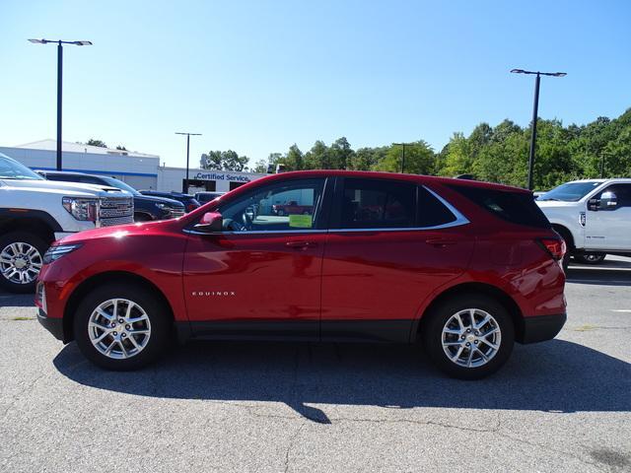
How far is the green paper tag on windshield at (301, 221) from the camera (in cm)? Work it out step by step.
Edge pixels: (288, 221), (312, 221)
Actual size ≈ 20.9 cm
Size in the image = 312 - 288 = 24 px
Focal length ≈ 480 px
Depth = focal length × actual size / size in the image = 480 × 20.9 / 24 = 418.0 cm
